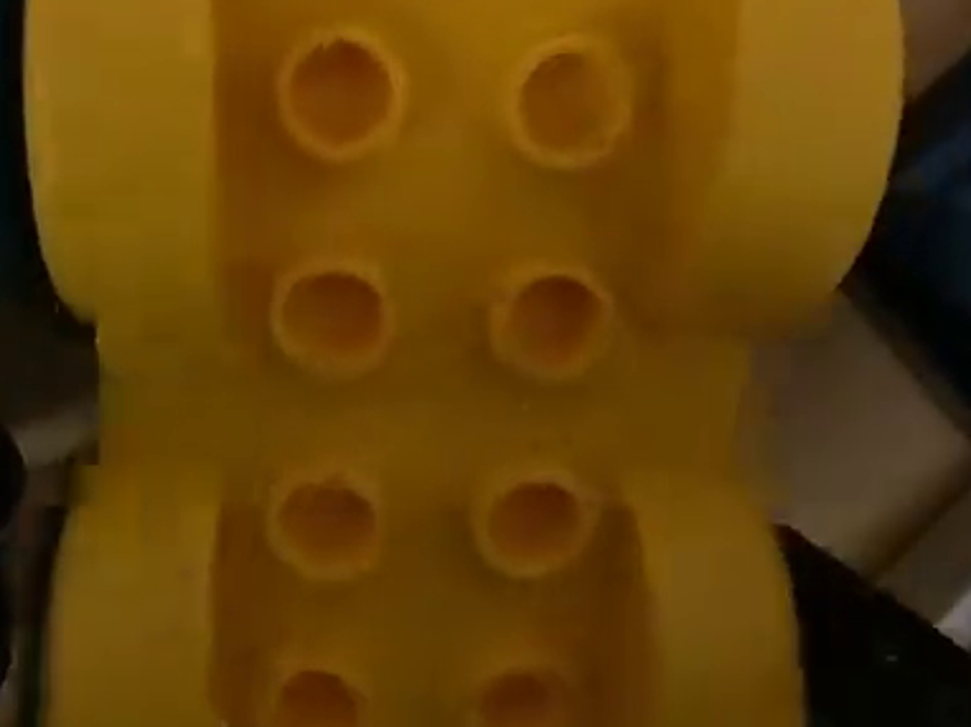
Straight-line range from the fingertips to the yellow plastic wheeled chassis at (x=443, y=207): 4.4 cm.
